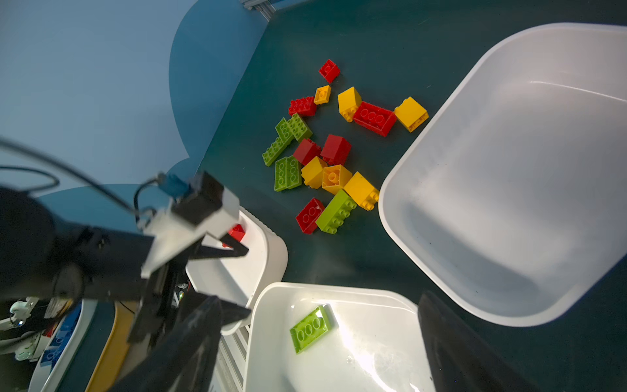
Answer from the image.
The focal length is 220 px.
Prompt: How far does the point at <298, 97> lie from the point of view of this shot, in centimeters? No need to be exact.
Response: Estimated at 52 centimeters.

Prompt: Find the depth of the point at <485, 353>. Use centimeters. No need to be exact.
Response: About 6 centimeters.

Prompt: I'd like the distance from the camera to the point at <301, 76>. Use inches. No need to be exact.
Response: It's 21 inches away.

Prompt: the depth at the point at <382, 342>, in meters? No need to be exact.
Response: About 0.26 meters from the camera.

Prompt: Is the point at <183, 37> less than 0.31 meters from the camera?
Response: No

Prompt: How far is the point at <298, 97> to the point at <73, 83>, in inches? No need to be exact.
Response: That's roughly 22 inches.

